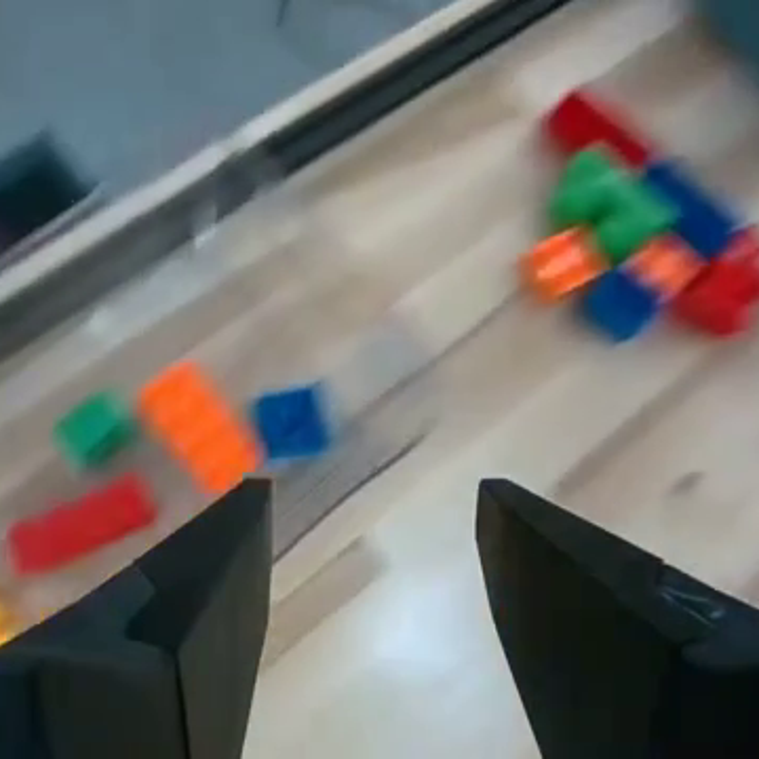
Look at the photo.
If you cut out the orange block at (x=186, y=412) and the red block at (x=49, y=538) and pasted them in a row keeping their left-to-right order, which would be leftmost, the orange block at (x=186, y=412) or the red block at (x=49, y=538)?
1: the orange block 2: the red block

2

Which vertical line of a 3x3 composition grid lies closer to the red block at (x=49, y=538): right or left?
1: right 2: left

2

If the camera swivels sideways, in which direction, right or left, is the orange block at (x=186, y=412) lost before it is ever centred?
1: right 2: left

1

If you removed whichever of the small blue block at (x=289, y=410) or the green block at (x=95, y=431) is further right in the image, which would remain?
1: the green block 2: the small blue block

1

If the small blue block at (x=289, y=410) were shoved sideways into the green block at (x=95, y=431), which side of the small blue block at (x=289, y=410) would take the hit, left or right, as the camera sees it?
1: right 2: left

2

